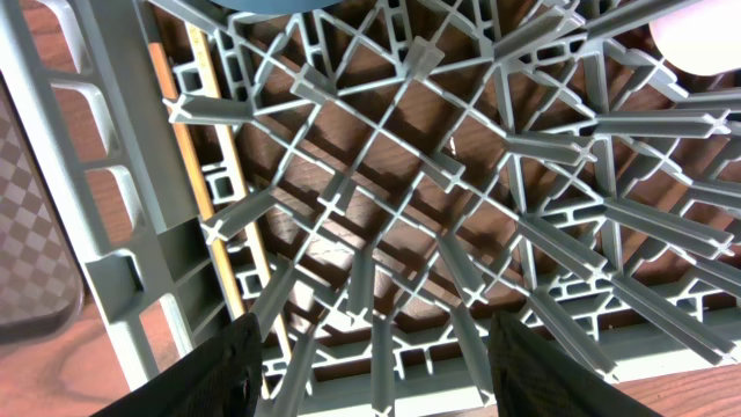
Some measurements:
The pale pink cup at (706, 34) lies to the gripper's right.
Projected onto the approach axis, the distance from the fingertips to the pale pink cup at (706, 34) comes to 0.13 m.
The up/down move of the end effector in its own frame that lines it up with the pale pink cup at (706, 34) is 0.07 m up.
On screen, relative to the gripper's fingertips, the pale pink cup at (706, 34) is higher.
